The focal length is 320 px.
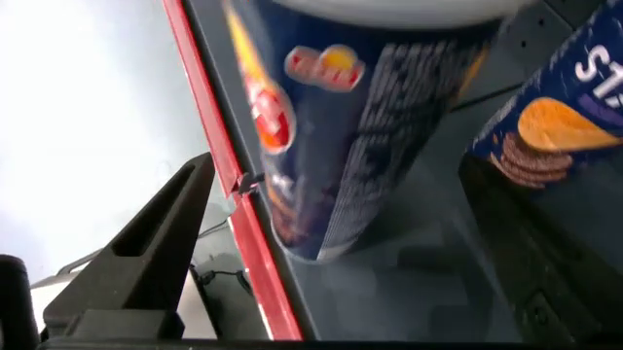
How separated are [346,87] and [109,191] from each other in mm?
1317

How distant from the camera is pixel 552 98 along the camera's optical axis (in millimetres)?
174

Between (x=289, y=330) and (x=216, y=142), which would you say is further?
(x=216, y=142)

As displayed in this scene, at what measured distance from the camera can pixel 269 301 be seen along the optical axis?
0.768ft

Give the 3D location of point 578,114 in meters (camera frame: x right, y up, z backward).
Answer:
(0.138, 0.033, -0.164)

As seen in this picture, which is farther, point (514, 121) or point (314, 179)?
point (514, 121)

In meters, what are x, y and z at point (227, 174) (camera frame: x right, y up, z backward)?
(-0.073, 0.003, -0.285)

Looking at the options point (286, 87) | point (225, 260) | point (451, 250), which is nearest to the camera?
point (286, 87)

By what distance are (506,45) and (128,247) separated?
386 millimetres

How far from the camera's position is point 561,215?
252 mm

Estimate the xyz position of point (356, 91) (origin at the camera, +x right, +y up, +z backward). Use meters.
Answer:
(0.009, 0.017, -0.065)

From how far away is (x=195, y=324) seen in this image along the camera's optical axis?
83.8 cm

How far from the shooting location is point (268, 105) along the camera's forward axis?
7.9cm

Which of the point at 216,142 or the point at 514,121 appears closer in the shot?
the point at 514,121

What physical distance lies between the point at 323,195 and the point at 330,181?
0.01m

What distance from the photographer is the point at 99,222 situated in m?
1.12

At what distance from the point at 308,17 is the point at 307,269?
197 millimetres

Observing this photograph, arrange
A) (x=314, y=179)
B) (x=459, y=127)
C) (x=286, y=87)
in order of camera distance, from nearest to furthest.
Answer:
(x=286, y=87) → (x=314, y=179) → (x=459, y=127)

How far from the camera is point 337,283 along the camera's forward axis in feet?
0.74

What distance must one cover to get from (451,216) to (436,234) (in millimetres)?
20

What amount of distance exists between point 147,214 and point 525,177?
23.1 cm

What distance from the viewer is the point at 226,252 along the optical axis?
1.14m

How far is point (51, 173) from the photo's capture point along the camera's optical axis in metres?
1.17
